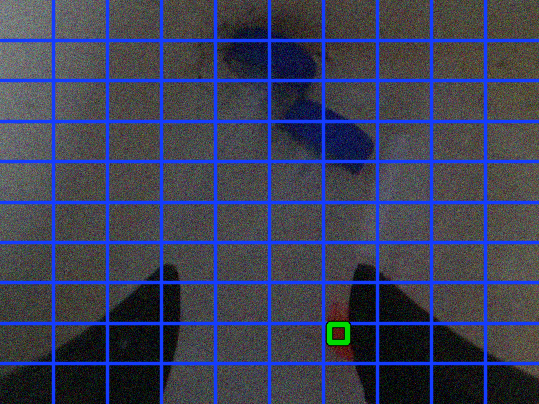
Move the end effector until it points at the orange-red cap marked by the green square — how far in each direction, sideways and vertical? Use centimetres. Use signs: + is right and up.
(2.8, -3.8)
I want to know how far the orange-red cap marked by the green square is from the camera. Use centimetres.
16.1
